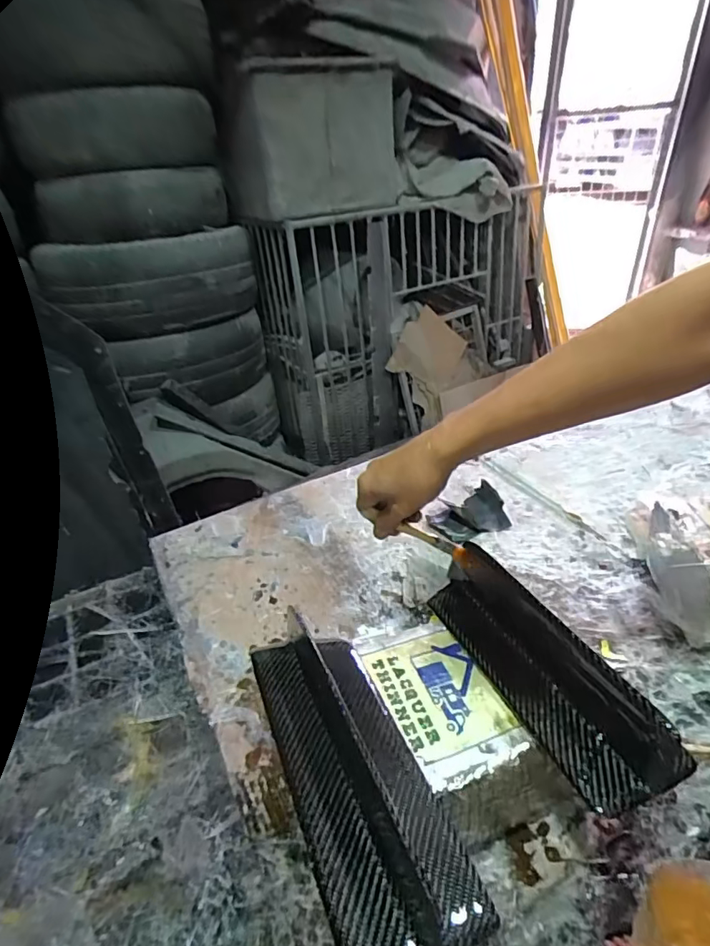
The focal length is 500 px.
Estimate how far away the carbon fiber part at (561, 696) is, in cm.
43.1
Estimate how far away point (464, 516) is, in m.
0.749
